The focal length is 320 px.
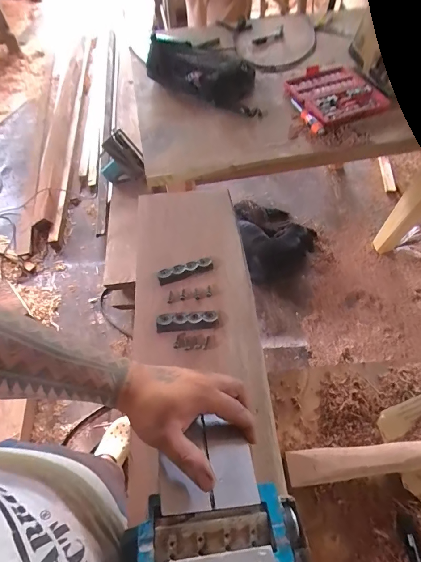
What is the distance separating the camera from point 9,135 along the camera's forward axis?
2057 mm

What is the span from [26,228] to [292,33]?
1534 mm

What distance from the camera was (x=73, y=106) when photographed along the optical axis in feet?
7.270

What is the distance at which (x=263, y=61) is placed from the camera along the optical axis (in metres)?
1.257

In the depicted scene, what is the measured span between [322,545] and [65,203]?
1.771 metres

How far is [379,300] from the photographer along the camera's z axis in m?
1.609

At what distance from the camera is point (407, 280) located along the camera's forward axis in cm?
167.2

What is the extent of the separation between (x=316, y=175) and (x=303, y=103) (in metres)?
1.171

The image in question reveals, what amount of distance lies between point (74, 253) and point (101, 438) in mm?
939

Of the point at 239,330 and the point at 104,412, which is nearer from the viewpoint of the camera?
the point at 239,330

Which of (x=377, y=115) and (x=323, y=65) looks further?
(x=323, y=65)

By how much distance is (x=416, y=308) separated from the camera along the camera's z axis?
5.251 ft

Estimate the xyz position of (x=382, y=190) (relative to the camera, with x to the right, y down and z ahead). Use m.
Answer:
(1.091, -0.573, 2.026)

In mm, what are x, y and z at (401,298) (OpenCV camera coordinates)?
(968, 89, 1621)

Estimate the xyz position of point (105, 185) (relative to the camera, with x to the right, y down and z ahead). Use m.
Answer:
(-0.580, -0.531, 1.771)

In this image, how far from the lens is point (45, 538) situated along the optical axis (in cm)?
26.0

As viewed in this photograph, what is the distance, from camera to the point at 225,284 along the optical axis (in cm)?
60.9

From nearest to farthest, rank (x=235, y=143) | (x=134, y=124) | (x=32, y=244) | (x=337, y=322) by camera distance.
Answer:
(x=235, y=143)
(x=337, y=322)
(x=32, y=244)
(x=134, y=124)

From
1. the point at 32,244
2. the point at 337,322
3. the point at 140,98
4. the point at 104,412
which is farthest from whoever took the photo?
the point at 32,244

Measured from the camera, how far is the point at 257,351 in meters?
0.540

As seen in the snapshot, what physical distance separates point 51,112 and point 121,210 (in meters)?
1.165

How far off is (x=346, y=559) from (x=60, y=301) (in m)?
1.510

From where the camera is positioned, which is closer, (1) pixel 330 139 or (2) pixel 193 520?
(2) pixel 193 520
